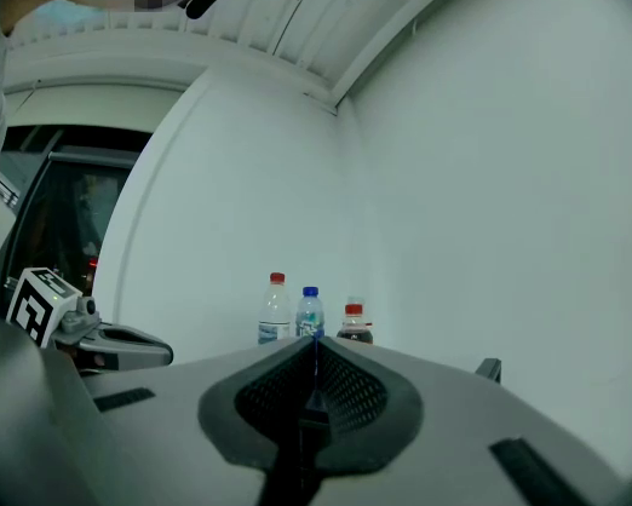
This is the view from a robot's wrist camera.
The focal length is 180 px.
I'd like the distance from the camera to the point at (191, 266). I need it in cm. 55.9 cm
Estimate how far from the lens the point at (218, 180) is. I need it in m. 0.681 m
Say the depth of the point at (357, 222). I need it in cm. 88.8 cm
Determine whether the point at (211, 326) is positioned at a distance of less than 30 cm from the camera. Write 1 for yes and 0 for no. 0
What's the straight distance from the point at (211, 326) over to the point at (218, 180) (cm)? 56.6 cm
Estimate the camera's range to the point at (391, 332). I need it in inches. 26.5 in
